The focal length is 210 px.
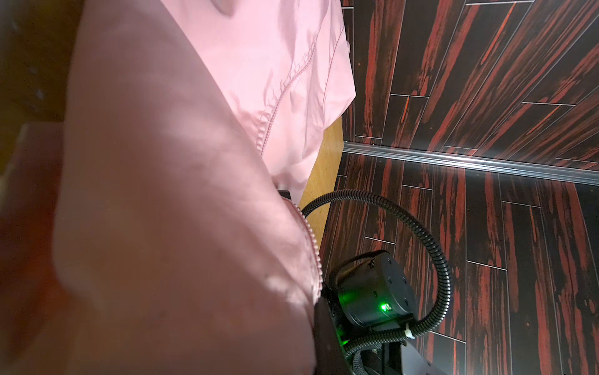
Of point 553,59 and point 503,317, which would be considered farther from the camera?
point 503,317

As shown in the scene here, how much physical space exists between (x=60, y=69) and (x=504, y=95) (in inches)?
31.48

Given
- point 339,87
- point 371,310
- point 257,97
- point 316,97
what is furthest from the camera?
point 339,87

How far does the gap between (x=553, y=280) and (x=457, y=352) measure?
1.185 feet

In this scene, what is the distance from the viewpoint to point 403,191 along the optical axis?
83.3 centimetres

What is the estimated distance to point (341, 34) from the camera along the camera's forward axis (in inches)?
15.05

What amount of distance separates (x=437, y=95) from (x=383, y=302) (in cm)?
62.7

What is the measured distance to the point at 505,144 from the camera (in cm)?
70.3

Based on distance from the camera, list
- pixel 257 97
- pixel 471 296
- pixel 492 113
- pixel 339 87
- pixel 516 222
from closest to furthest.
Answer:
pixel 257 97
pixel 339 87
pixel 492 113
pixel 471 296
pixel 516 222

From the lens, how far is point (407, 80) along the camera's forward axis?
597mm

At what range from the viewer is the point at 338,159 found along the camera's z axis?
2.724ft

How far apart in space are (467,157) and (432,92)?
0.35m

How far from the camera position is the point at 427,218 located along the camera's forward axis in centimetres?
77.6

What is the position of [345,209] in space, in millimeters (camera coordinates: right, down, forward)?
(146, 67, 850)

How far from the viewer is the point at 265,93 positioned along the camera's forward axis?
179mm

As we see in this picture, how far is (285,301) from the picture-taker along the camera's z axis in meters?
0.07

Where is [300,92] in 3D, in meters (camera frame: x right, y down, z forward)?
(-0.010, -0.104, 0.237)

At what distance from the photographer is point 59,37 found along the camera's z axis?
88mm

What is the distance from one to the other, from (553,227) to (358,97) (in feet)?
2.49

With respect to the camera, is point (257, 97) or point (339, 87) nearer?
point (257, 97)

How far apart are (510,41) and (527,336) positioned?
2.410ft

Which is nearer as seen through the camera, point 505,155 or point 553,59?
point 553,59

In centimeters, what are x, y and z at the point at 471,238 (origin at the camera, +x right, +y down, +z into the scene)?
(55.8, 15.0, 72.4)
